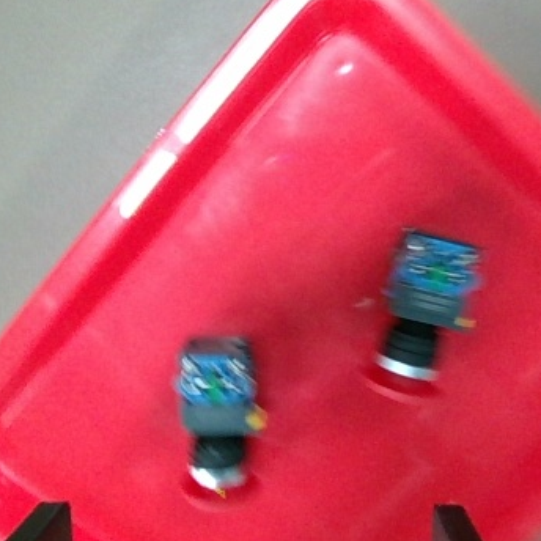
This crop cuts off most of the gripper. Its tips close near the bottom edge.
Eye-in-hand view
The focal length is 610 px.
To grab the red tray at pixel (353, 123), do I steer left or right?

right

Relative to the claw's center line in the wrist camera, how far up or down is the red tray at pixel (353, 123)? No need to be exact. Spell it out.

up by thirteen centimetres

